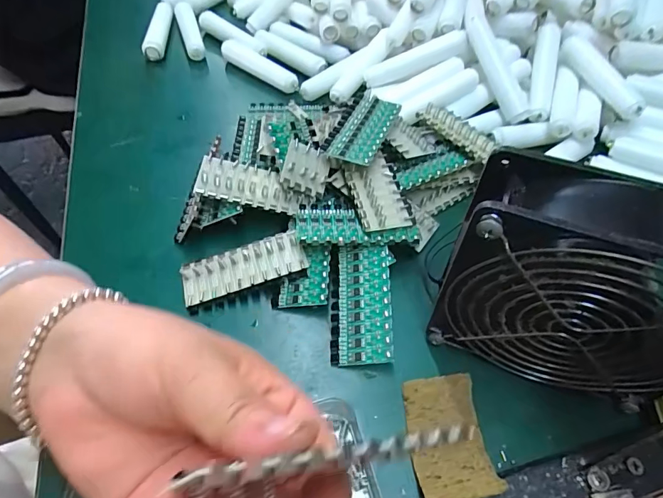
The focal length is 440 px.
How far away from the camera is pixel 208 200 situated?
0.287 metres

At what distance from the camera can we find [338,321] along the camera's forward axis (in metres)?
0.261

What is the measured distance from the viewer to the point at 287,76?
1.270ft

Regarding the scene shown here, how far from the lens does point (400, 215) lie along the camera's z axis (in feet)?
0.909

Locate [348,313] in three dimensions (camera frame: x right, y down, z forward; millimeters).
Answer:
(10, 38, 261)

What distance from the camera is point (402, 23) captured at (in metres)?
0.365

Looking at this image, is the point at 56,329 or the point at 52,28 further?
the point at 52,28

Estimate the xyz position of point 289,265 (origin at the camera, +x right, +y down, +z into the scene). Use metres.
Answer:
(-0.027, 0.010, 0.278)

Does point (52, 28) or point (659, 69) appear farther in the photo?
point (52, 28)

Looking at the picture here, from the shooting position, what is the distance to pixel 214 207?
0.289 metres

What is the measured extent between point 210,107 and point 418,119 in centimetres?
18.2

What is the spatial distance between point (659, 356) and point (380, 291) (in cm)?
13.5

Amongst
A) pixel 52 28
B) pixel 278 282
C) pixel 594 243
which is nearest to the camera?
pixel 594 243

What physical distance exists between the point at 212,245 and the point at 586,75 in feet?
1.019

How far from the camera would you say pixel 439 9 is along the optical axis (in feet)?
1.176

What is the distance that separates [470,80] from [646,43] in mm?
121

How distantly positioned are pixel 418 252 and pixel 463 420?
11.0 cm

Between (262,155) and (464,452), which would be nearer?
(464,452)

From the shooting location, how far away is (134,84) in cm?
40.7

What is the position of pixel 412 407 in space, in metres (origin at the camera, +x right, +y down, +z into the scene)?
(0.044, 0.085, 0.235)

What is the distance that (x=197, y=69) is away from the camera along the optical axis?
41.8 centimetres

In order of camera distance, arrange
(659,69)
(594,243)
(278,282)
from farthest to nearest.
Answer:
1. (659,69)
2. (278,282)
3. (594,243)

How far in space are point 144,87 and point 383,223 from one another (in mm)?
280
